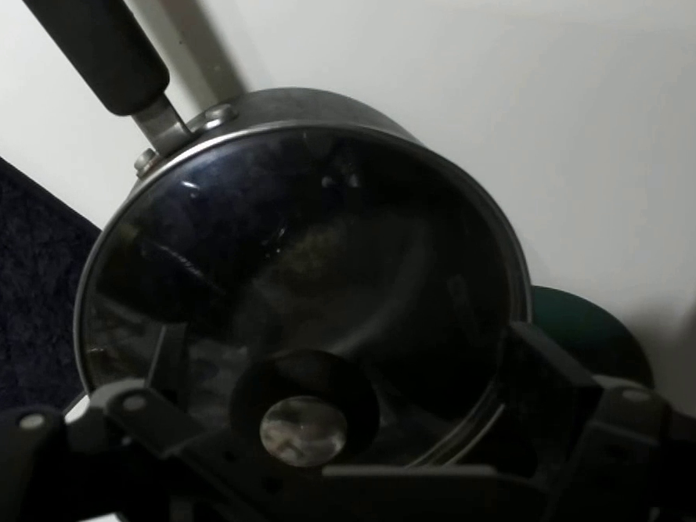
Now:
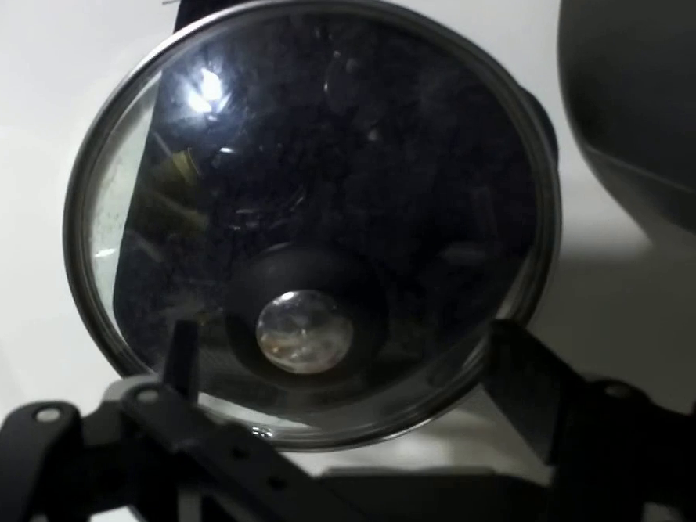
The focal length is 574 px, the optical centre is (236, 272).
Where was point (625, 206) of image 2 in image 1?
hidden
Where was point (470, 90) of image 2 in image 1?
[82, 245]
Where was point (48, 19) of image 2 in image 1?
out of view
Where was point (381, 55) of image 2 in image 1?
[32, 209]
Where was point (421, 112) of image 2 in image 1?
[52, 247]
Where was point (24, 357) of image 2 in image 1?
out of view
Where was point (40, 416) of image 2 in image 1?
on the gripper
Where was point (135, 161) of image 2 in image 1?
out of view
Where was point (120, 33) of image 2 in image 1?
out of view
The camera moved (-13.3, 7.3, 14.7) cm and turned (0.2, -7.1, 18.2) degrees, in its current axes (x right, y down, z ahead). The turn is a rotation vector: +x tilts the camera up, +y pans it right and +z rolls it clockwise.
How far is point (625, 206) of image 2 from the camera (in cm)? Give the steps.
Match in image 1: hidden, so can't triangulate
Depth by eye ≈ 23.0 cm
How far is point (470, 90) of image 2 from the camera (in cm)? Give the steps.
Match in image 1: (82, 245)
Lens distortion: small
With the camera's turn undone = (82, 245) rotated by (-0.2, 7.1, -18.2) degrees = (155, 285)
Parallax in x = 155 − 470 = -315 px
Pixels from centre = 155 − 236 = -81 px
Depth = (focal length × move right − pixels from centre × move ahead) / parallax = (574 × (-13.3) − (-81) × 14.7) / (-315) = (-7634.2 − (-1190.7)) / (-315) = -6443.5 / (-315) = 20.5 cm
